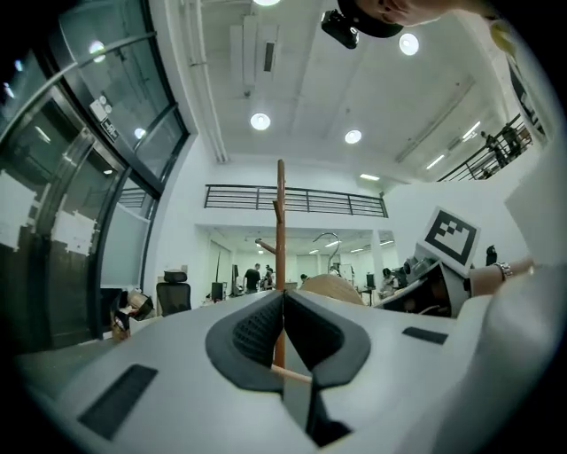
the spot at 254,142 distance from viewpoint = 4.28 m
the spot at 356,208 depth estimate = 4.48 m
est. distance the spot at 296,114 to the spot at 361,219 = 4.02 m
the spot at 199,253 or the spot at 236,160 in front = the spot at 199,253
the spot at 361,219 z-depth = 4.16 m
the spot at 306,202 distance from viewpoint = 4.27 m
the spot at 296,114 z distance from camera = 3.51 m
